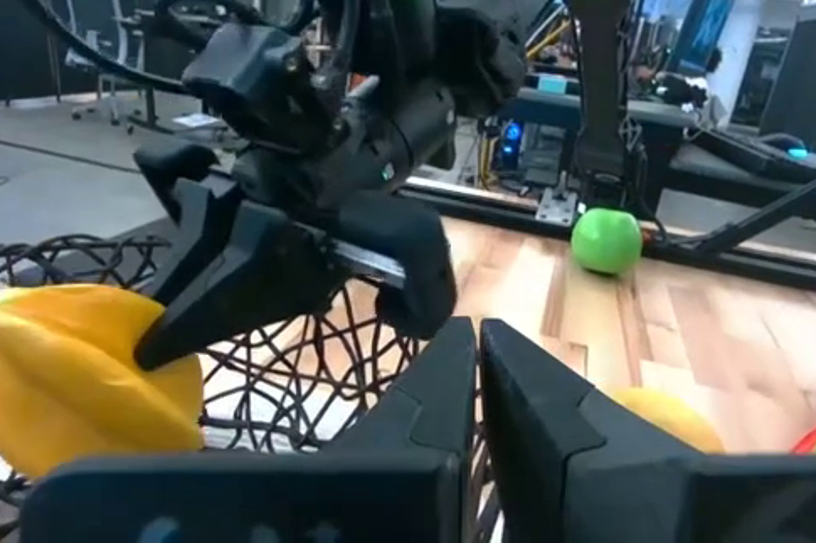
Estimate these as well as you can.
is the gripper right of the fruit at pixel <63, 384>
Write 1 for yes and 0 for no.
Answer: 1
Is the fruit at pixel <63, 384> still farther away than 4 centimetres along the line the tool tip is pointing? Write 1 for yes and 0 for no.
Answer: 1
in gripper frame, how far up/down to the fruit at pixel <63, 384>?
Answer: down: 5.5 centimetres
